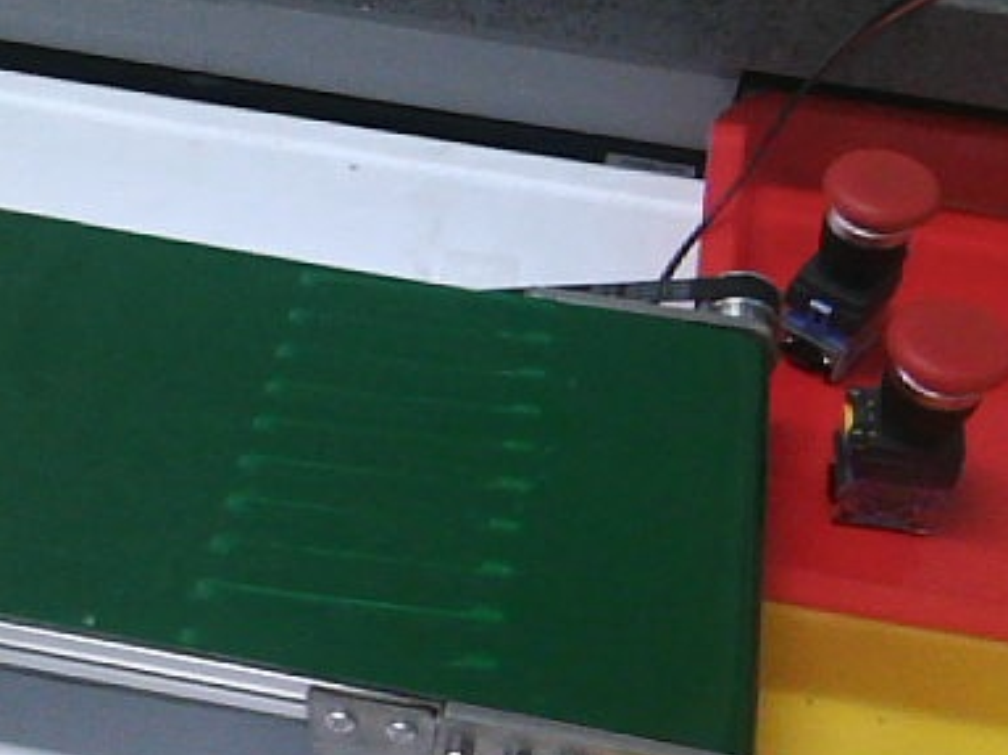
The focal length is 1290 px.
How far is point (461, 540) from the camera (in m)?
0.349
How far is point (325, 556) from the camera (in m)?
0.345
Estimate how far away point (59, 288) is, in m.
0.400
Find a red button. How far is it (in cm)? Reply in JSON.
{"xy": [882, 193], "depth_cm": 43.0}
